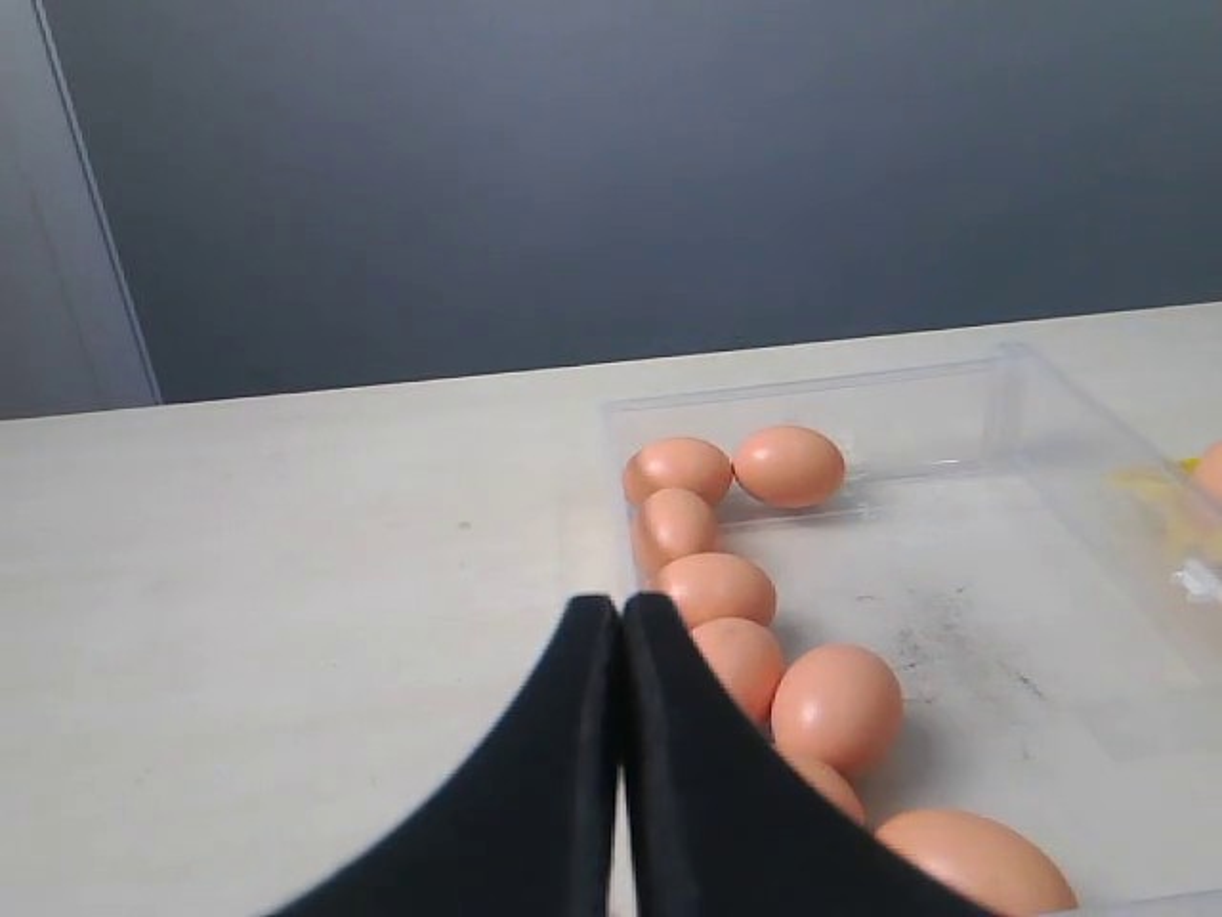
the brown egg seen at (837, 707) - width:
4.3 cm
